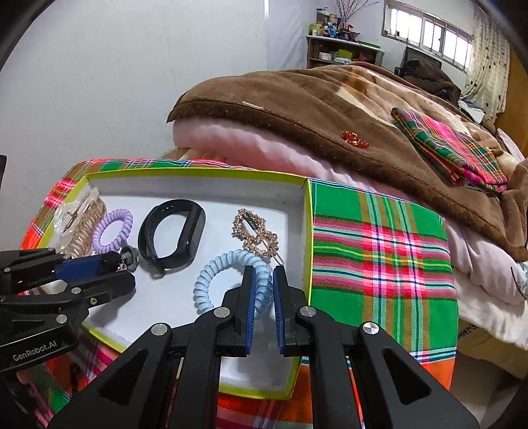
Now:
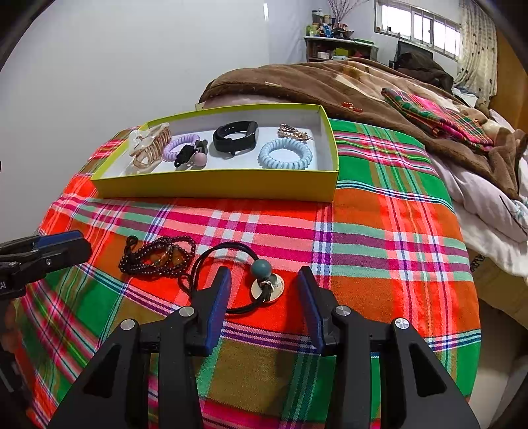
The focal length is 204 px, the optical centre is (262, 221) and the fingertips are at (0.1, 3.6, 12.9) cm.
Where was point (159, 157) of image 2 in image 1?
[89, 246]
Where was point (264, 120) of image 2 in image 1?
[221, 191]
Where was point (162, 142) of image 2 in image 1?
[93, 220]
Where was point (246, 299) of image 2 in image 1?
out of view
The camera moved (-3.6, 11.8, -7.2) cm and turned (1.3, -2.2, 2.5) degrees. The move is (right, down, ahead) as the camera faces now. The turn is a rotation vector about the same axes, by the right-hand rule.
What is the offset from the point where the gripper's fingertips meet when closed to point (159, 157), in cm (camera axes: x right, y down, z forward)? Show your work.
Match in image 1: (89, 246)
Lens distortion: too large to triangulate
Estimated depth ≈ 22.5 cm
Right of the camera ≈ -13.0 cm
Down from the camera ≈ -8.2 cm
Offset = (right, down, depth) - fingertips = (-13.0, -8.2, 22.5) - (0.1, 3.6, 12.9) = (-13.1, -11.8, 9.6) cm
Would closing now pinch that exact spot? no
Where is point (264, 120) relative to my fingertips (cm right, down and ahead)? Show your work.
Match in image 1: (221, 191)
Lens distortion: too large to triangulate
Estimated depth ≈ 25.4 cm
Right of the camera ≈ 0.2 cm
Down from the camera ≈ -13.8 cm
Offset = (right, down, depth) - fingertips = (0.2, -13.8, 25.4) - (0.1, 3.6, 12.9) = (0.1, -17.4, 12.5) cm
Would closing now pinch that exact spot? no
